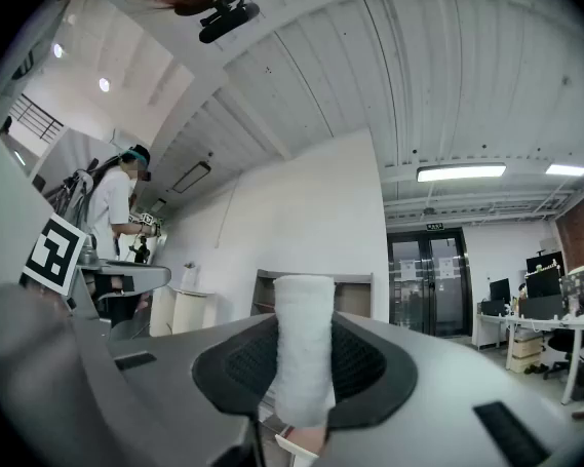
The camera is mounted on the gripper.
the surface at (393, 255) depth (from camera) (m)	3.3
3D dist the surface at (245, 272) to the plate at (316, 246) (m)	plate not found
dist the roll at (302, 350) to the surface at (287, 216) (m)	1.4
